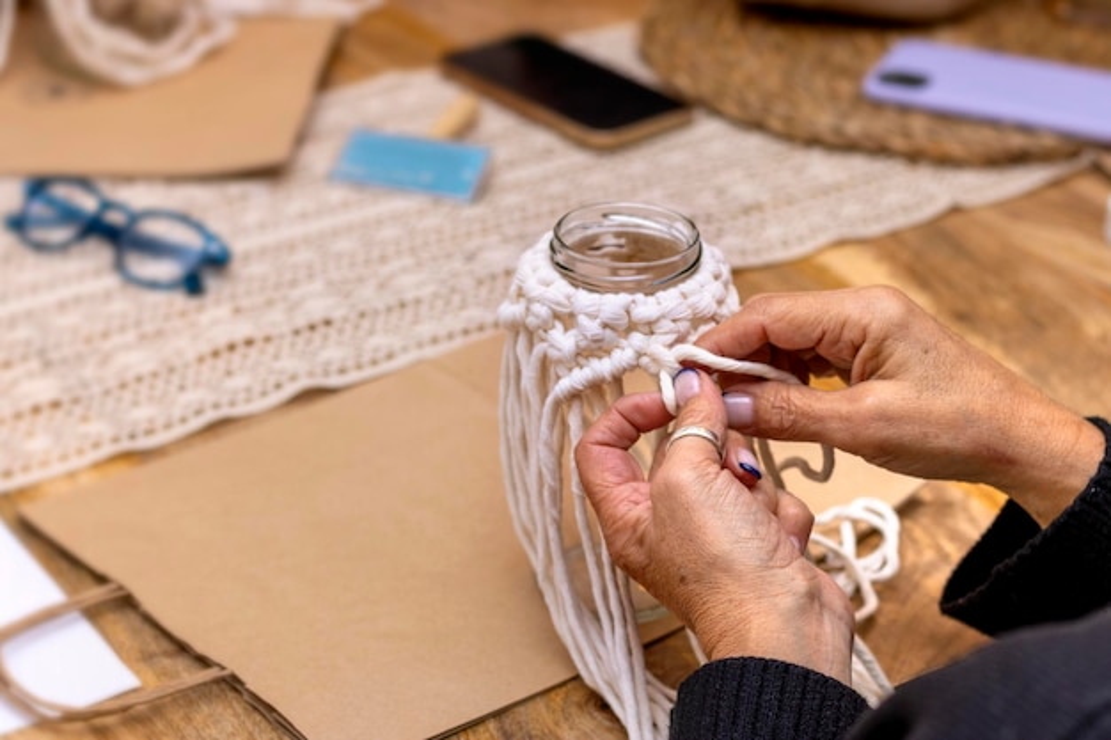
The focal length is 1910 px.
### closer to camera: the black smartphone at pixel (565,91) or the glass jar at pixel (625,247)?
glass jar

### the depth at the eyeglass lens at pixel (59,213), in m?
1.066

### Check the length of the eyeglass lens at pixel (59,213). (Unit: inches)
1.8

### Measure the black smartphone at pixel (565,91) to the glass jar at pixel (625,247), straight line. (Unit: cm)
40.8

